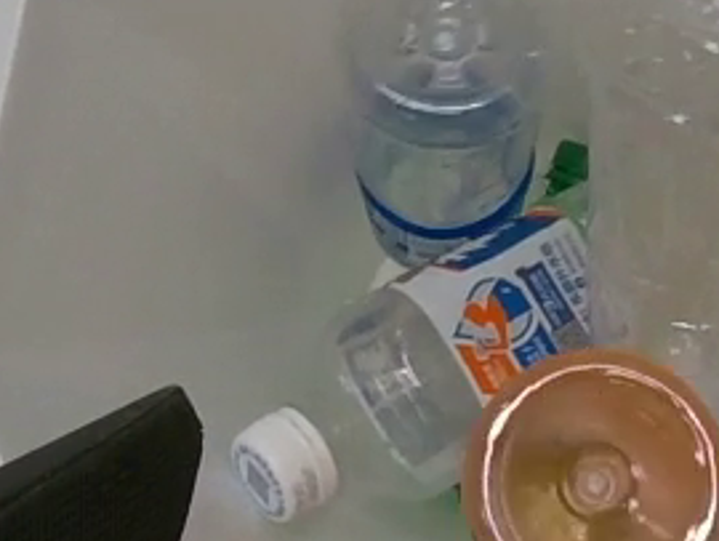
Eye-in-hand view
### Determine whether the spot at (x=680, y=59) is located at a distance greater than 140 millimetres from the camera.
Yes.

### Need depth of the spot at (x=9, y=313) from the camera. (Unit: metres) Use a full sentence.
From where the picture was taken, the spot at (x=9, y=313) is about 0.257 metres away.

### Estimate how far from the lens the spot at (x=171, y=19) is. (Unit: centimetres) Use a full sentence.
The camera sees the spot at (x=171, y=19) at a depth of 28.0 centimetres.

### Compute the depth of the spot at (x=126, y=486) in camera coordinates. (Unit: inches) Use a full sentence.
The depth of the spot at (x=126, y=486) is 5.2 inches.

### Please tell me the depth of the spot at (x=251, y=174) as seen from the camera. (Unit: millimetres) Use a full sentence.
The camera sees the spot at (x=251, y=174) at a depth of 346 millimetres.

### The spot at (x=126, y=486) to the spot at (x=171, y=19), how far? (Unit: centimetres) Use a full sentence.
The real-world distance between the spot at (x=126, y=486) and the spot at (x=171, y=19) is approximately 17.4 centimetres.

